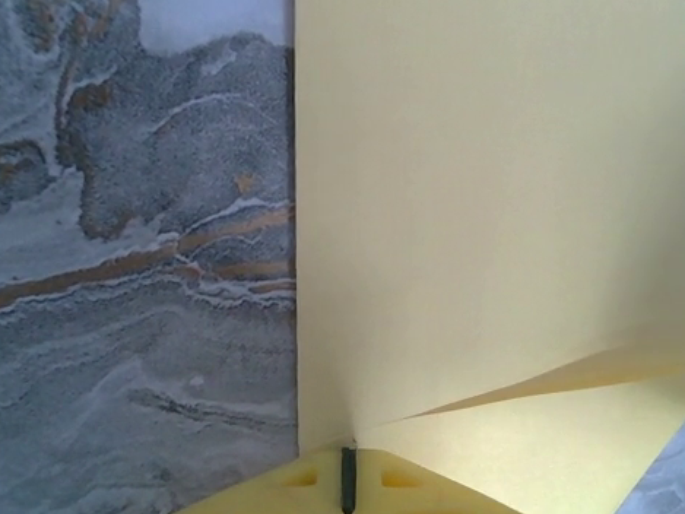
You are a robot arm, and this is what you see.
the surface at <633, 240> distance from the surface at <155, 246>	8.7 centimetres.
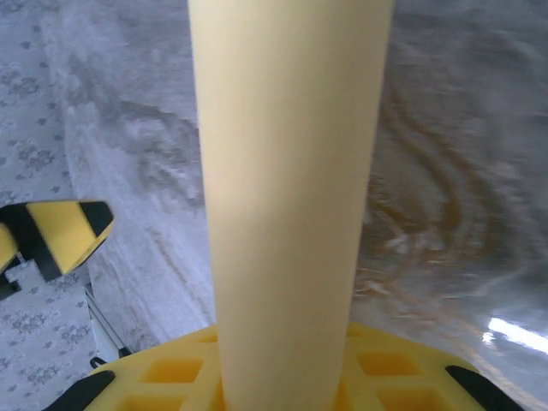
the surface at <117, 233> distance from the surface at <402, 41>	38.1 centimetres.
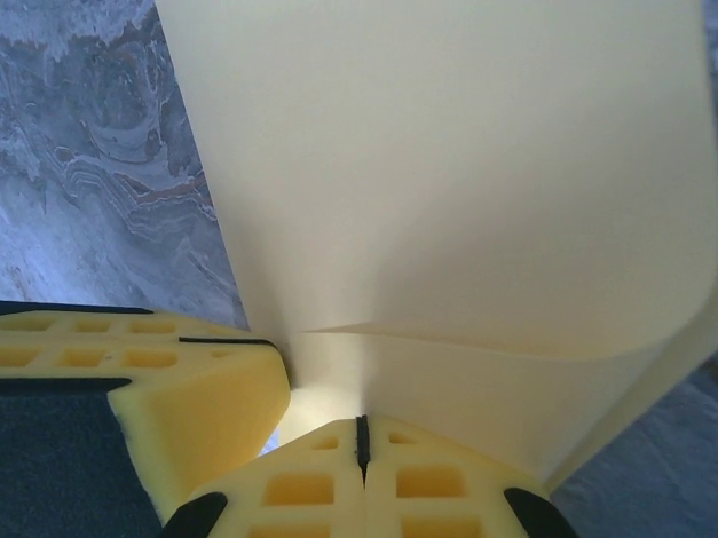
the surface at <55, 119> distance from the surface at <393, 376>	15.7 centimetres.
